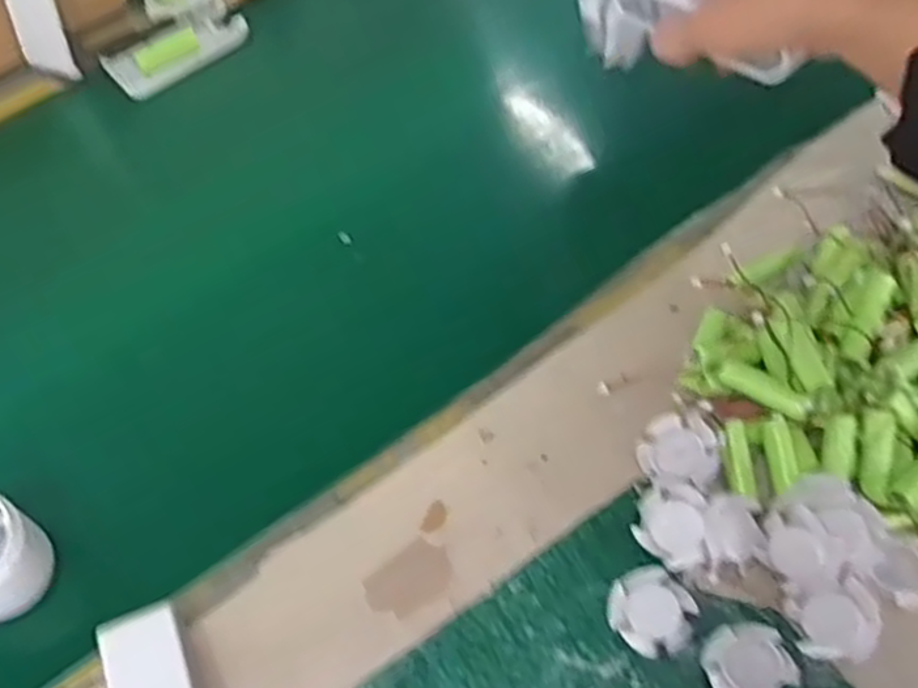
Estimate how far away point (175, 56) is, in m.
0.649
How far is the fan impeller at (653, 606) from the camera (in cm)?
44.9
